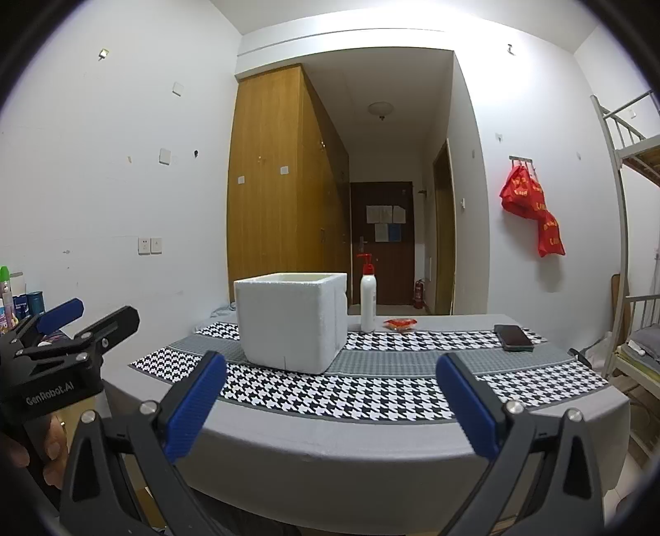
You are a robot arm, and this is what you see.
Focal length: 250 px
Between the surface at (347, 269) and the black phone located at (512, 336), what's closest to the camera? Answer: black phone located at (512, 336)
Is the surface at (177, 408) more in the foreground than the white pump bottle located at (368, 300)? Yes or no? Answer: Yes
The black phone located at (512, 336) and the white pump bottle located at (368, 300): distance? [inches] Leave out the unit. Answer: 15.1
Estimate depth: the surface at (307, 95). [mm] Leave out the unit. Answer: 1763
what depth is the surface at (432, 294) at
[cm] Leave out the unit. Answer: 321.2
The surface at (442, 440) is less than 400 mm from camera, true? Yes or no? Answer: Yes
